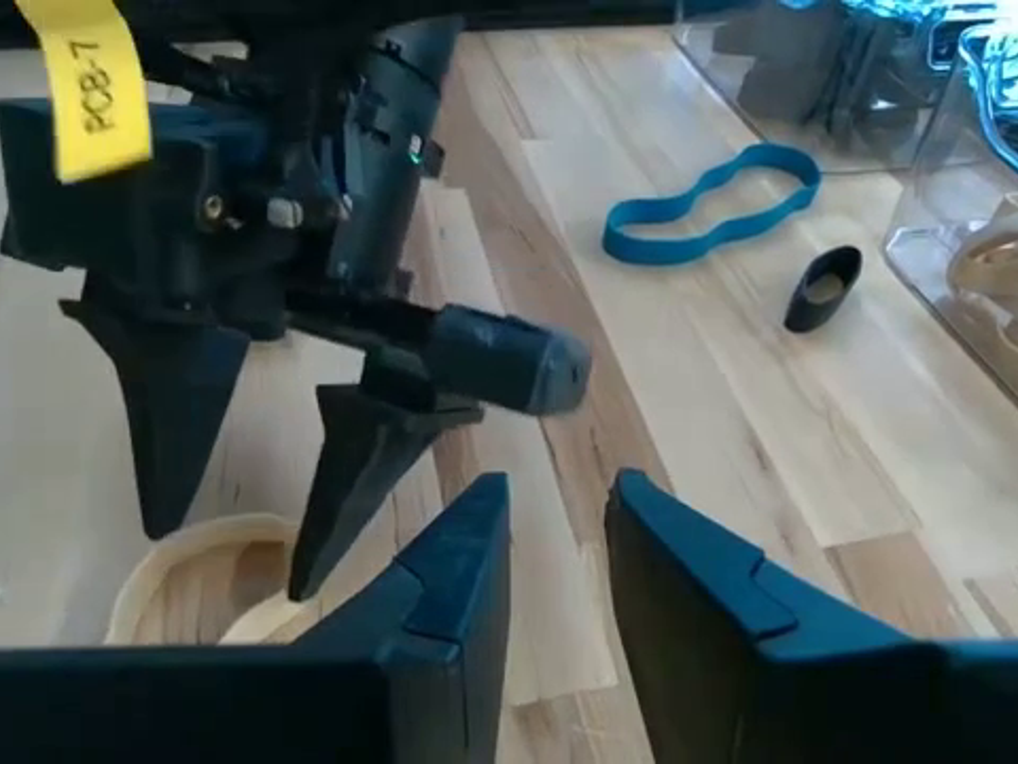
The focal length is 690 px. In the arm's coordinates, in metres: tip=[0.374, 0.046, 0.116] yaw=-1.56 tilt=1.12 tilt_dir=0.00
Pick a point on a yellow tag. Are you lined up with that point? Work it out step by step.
Yellow tag: at (102, 139)
Spot straight below the gripper: (525, 741)
Offset right in the image: about -0.089 m
Offset up in the image: about 0.065 m
Image right, in the arm's axes = (cos(yaw), sin(yaw)) = (cos(-1.56), sin(-1.56)) = (0.011, -1.000)
Image up, in the arm's axes = (-sin(yaw), cos(yaw)) = (1.000, 0.011)
Move = offset right * image right + offset up * image up = -0.089 * (0.011, -1.000) + 0.065 * (1.000, 0.011) = (0.064, 0.090) m
New position = tip + move = (0.374, 0.046) + (0.064, 0.090) = (0.438, 0.136) m
Distance to move = sqrt(0.064^2 + 0.090^2) = 0.110 m
Lined up (within 0.02 m)? 0.110 >= 0.02, so no
